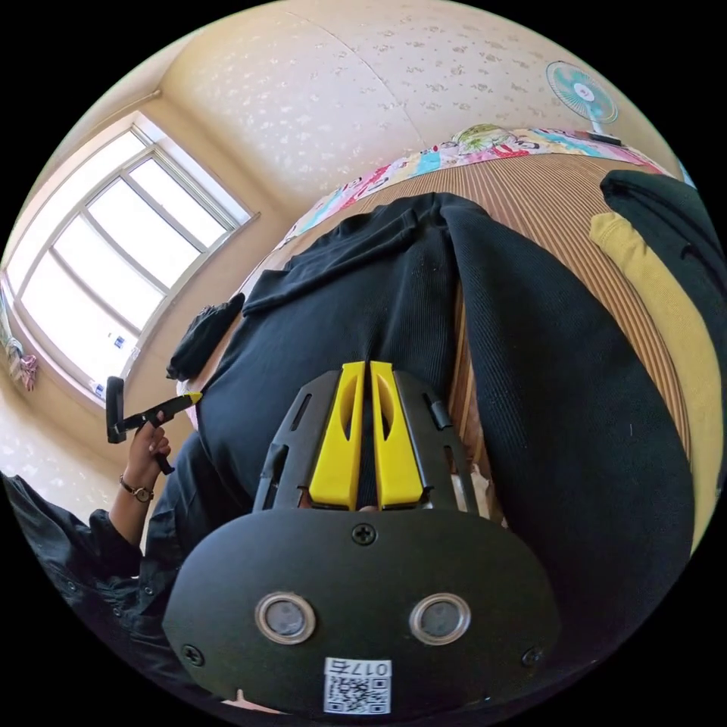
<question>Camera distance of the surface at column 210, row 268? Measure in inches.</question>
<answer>58.5 inches</answer>
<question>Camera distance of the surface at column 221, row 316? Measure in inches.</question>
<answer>28.8 inches</answer>
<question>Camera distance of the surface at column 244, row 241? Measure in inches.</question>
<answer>65.5 inches</answer>
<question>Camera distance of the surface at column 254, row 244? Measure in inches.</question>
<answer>68.9 inches</answer>
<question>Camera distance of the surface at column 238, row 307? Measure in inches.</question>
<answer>30.7 inches</answer>
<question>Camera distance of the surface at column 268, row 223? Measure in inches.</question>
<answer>70.6 inches</answer>
